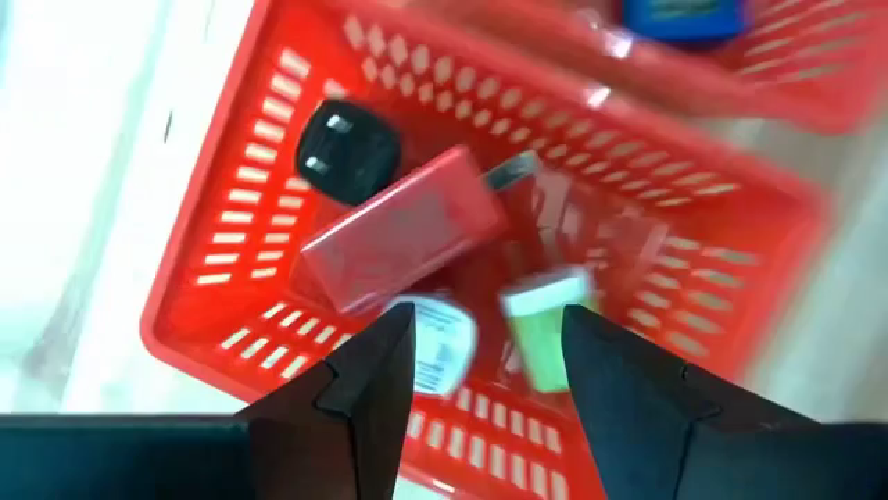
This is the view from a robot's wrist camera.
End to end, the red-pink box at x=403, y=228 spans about 5.5cm.
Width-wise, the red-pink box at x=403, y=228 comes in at 2.6cm.
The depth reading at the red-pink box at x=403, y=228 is 12.2cm.
